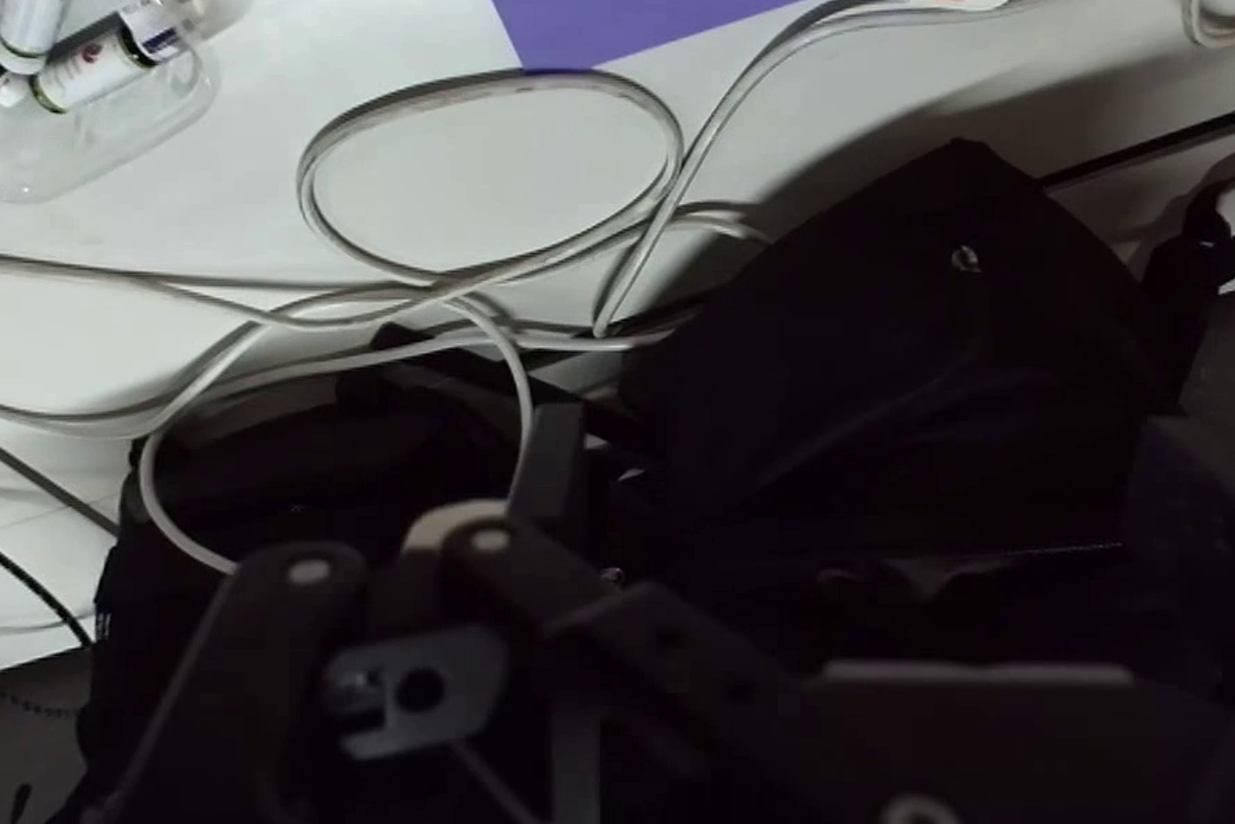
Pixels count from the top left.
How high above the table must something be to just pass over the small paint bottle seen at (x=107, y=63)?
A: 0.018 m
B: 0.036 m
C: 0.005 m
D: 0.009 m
B
